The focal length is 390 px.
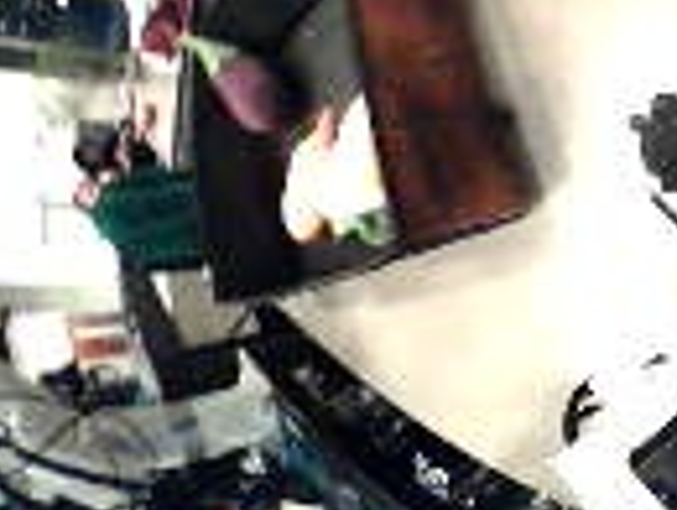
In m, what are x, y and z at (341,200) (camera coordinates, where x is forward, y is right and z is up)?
(0.402, 0.002, 0.052)

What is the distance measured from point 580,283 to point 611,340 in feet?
0.166

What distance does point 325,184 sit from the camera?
0.415 metres

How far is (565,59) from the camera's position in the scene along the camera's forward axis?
0.229 meters

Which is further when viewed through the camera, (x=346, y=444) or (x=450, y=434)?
(x=346, y=444)

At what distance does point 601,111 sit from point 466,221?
127 mm

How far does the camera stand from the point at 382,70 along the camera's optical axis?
229mm

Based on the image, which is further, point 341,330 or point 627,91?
point 341,330

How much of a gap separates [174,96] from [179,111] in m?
0.065

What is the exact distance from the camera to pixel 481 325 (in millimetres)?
358

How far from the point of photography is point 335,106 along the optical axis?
1.572ft

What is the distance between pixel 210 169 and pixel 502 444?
19.36 inches

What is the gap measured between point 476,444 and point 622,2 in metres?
0.441

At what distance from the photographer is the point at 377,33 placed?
0.232m

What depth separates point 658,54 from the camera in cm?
16.9

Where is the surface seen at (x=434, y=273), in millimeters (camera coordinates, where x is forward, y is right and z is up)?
(396, 92, -20)

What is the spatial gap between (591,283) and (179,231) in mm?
2327

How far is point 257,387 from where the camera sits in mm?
723

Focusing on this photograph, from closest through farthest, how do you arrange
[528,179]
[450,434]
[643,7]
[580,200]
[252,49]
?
[643,7], [580,200], [528,179], [450,434], [252,49]

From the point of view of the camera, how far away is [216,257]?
564mm

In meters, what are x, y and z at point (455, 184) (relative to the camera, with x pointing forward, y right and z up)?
(0.242, 0.072, 0.043)

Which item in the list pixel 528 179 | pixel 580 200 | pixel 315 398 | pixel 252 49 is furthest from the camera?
pixel 315 398

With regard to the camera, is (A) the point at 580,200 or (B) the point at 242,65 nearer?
(A) the point at 580,200
